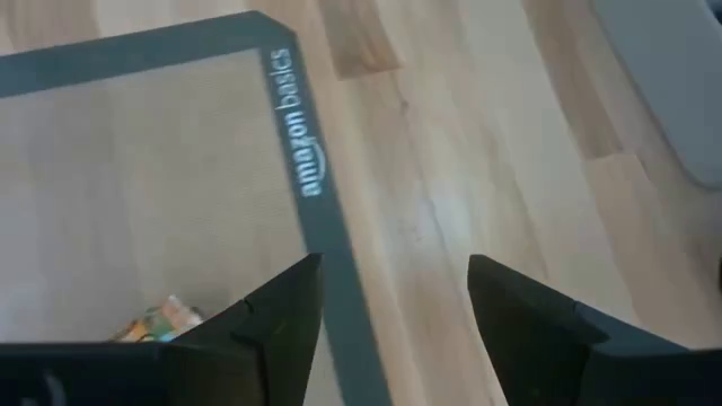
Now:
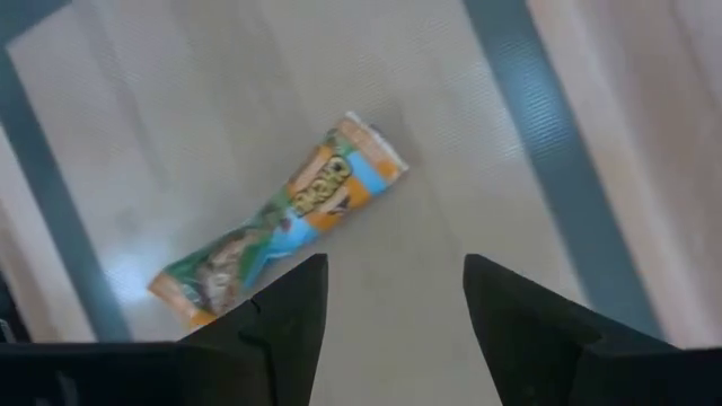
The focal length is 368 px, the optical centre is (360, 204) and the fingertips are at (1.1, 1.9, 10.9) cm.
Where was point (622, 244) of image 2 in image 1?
out of view
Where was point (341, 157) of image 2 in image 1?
[152, 336]
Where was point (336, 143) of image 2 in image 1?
[152, 323]
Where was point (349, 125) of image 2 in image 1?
[169, 307]
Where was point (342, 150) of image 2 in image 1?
[155, 331]
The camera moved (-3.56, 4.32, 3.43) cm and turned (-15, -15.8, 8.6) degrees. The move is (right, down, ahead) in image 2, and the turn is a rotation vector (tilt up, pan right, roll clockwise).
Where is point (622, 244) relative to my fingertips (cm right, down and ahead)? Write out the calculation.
In image 1: out of view, so can't triangulate
Estimated depth ≈ 16.6 cm
Right of the camera ≈ 12.0 cm
Down from the camera ≈ 1.8 cm
Offset = (right, down, depth) − fingertips = (12.0, 1.8, 16.6) − (1.1, 1.9, 10.9) = (10.9, -0.1, 5.7) cm
Between the fingers? no
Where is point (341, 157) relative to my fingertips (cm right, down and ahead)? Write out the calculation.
In image 1: (152, 336)
Lens distortion: small
With the camera's turn undone = (152, 336) rotated by (15, 15.8, -8.6) degrees = (290, 245)
Disparity in y = 245 − 157 = 88 px
Pixels from centre = 245 − 204 = 41 px
Depth = (focal length × move down − pixels from centre × move ahead) ÷ disparity = (368 × 4.32 − 41 × 3.43) ÷ 88 = (1589.76 − 140.63) ÷ 88 = 1449.13 ÷ 88 = 16.5 cm
Right of the camera = (x − centre x) × depth ÷ focal length = (341 − 360) × 16.5 ÷ 368 = -0.9 cm
Down from the camera = (y − centre y) × depth ÷ focal length = (157 − 204) × 16.5 ÷ 368 = -2.1 cm
Offset = (right, down, depth) − fingertips = (-0.9, -2.1, 16.5) − (1.1, 1.9, 10.9) = (-2.0, -4.0, 5.6) cm
Between the fingers? no
